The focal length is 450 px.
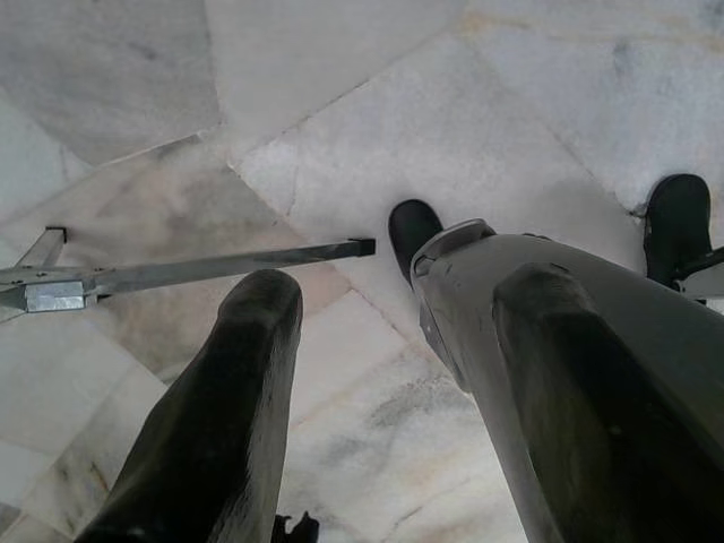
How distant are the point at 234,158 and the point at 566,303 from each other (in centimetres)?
57.1

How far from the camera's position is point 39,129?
601mm

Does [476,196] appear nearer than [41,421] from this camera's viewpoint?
Yes

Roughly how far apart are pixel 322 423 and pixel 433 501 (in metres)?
0.204

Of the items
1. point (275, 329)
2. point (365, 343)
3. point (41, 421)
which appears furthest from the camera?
point (41, 421)

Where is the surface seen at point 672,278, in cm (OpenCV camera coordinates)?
(38.4, 0.5, 55.6)

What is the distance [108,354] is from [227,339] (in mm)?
690

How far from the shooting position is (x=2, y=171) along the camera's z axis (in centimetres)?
61.7

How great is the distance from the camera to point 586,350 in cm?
7.0

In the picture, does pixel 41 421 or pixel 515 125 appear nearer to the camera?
pixel 515 125

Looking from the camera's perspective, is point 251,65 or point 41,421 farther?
point 41,421

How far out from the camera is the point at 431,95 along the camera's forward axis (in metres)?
0.562

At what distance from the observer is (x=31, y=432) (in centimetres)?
69.7

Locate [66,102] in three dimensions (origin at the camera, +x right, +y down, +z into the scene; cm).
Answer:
(-39.1, -22.8, 59.0)

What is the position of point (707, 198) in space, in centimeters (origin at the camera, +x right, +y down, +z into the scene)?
(42.7, -9.5, 55.5)

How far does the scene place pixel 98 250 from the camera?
0.629m

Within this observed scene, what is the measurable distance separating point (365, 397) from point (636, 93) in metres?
0.524

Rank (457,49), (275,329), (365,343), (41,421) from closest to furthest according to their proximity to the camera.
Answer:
(275,329), (457,49), (365,343), (41,421)

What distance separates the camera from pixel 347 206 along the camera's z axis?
0.596m

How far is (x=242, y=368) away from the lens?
0.212 feet

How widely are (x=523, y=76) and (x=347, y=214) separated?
0.276 meters

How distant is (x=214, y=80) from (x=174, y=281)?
0.306 m

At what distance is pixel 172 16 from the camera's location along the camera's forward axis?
1.830 ft
